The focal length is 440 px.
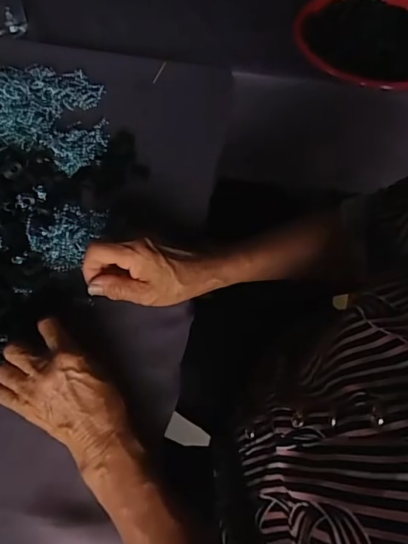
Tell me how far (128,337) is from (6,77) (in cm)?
41.0

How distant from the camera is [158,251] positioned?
15.61 inches

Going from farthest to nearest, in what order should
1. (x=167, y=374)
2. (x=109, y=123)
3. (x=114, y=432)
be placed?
(x=109, y=123), (x=167, y=374), (x=114, y=432)

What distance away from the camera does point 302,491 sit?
276mm

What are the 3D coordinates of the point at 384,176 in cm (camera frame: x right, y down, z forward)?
(28.7, -15.8, 74.6)

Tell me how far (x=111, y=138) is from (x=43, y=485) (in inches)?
15.29

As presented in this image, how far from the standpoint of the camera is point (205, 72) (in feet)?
2.041

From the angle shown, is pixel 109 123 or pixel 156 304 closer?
pixel 156 304

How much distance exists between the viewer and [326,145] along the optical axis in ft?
2.337

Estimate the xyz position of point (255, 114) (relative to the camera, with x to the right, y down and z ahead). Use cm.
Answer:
(7.3, -24.1, 66.7)

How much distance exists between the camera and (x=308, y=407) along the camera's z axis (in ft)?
1.006

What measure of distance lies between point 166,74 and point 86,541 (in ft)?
1.794

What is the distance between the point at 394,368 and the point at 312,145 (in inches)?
20.70

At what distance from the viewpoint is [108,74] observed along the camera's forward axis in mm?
592

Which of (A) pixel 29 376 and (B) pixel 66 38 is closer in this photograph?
(A) pixel 29 376

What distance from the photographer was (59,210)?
18.78 inches

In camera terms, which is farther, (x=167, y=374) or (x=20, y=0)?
(x=20, y=0)

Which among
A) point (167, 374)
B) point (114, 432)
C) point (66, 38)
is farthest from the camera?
point (66, 38)

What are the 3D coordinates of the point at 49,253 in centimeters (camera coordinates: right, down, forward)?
(-16.5, -2.0, 44.8)

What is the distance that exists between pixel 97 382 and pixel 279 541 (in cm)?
17.3

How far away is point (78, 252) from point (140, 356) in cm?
13.0

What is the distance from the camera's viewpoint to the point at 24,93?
54.8 cm

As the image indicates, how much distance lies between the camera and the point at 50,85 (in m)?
0.568
